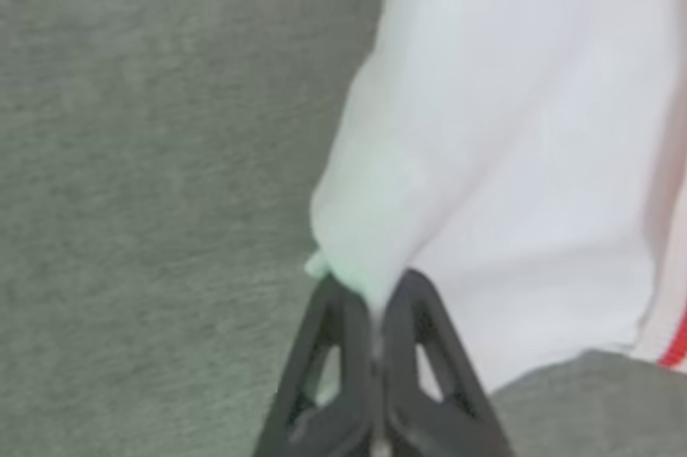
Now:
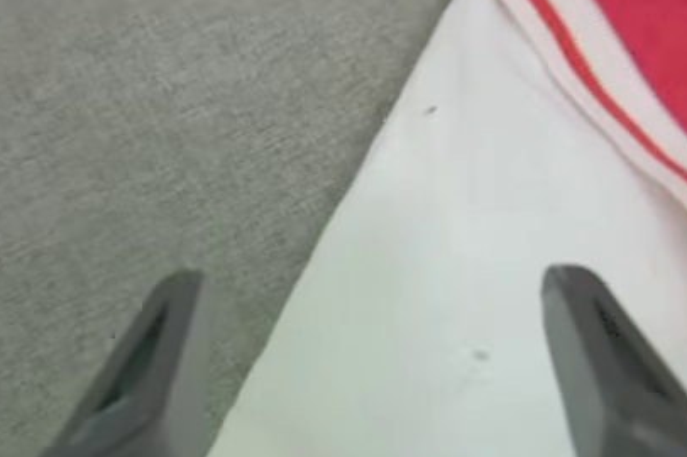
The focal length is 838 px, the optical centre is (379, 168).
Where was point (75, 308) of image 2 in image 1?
out of view
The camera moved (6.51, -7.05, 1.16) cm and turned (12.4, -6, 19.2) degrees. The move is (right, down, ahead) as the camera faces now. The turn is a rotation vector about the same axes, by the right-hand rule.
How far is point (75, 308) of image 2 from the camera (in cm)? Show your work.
In image 1: out of view, so can't triangulate
Depth: about 18.3 cm
